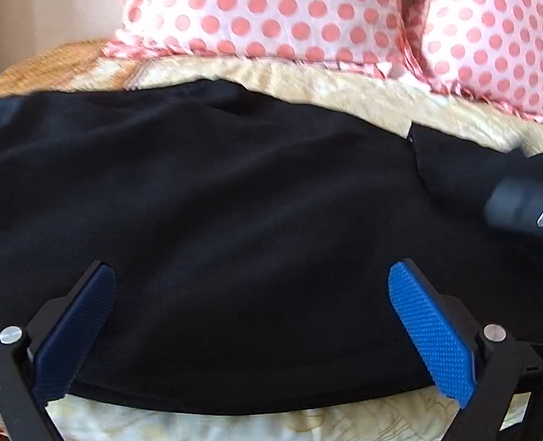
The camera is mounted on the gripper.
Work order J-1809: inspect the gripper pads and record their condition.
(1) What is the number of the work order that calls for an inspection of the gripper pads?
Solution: The work order number is J-1809.
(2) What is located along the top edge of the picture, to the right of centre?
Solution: Pink fabric items with a polka-dot pattern, resembling cushions, are located there.
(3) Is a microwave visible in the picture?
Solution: No, a microwave is not visible in the picture.
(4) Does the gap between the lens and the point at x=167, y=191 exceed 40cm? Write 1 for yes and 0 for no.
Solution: 0
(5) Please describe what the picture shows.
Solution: The picture shows a large piece of black fabric spread over a pale patterned surface, with pink polka-dot fabric items behind it and two gripper fingers with blue pads in the foreground.
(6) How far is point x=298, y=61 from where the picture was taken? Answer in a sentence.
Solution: The distance between the lens and point x=298, y=61 is 45.8cm.
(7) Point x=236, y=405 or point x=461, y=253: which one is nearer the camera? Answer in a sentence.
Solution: Of point x=236, y=405 and point x=461, y=253, the shallower in depth is point x=236, y=405.
